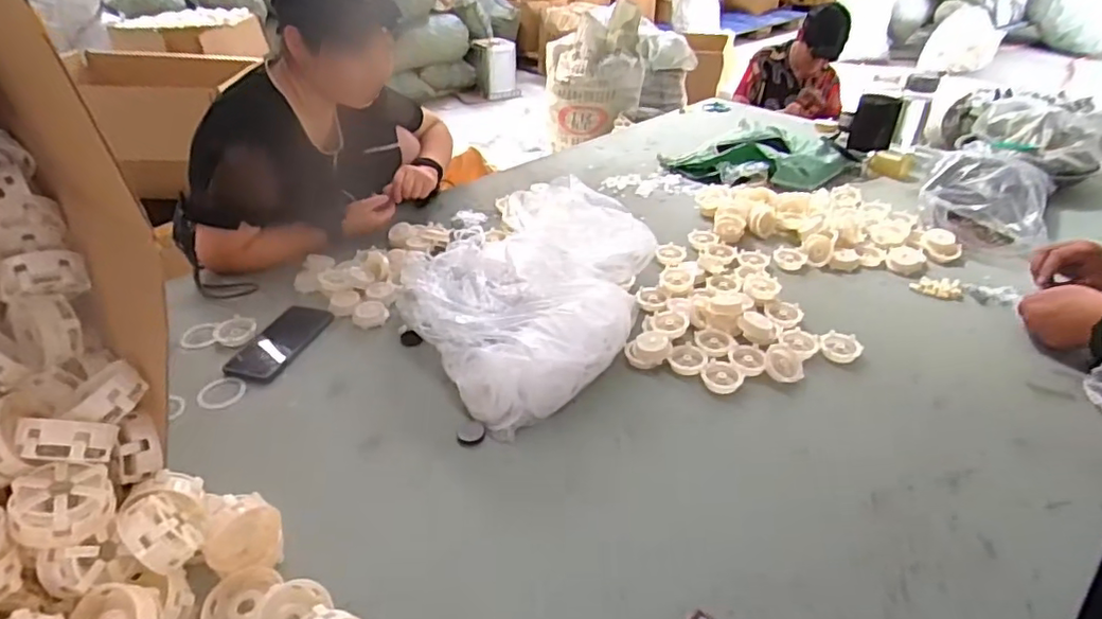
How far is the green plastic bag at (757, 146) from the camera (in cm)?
146.2
